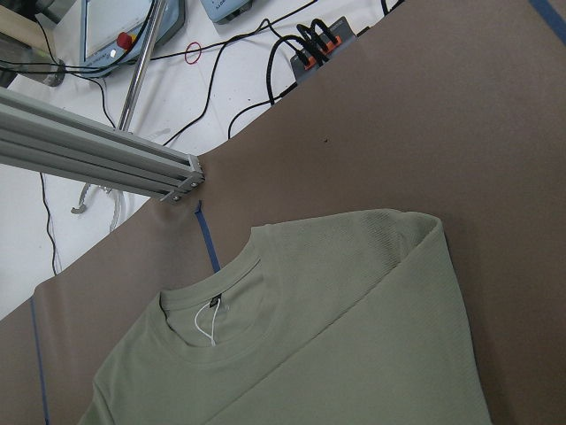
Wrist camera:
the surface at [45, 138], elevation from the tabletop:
0.195 m.
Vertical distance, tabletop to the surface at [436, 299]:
0.000 m.
